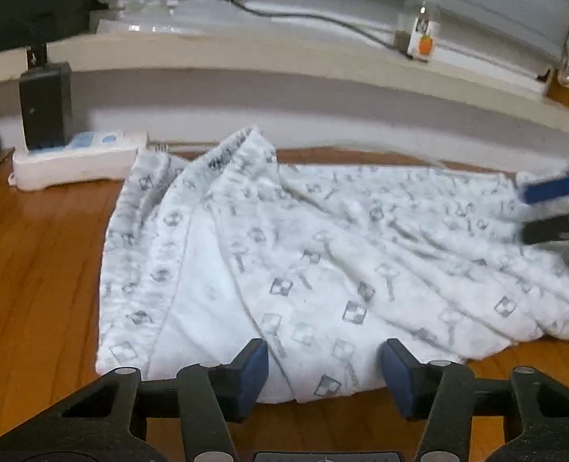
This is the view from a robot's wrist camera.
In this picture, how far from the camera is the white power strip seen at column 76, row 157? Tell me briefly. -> About 27.3cm.
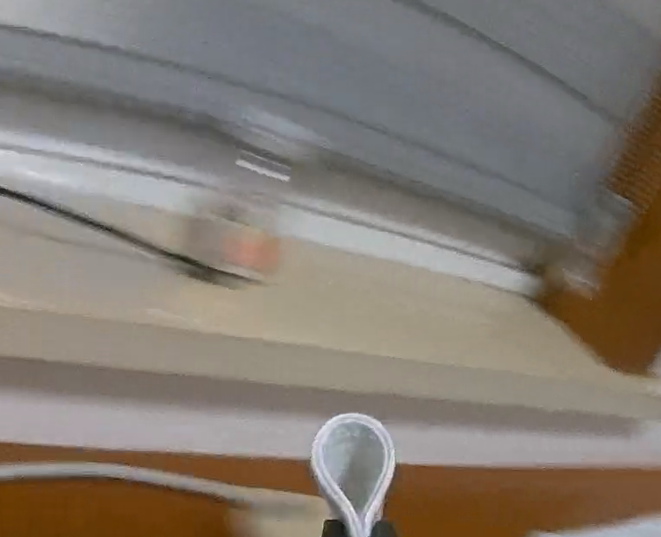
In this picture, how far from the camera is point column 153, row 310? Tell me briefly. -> About 27.9cm.
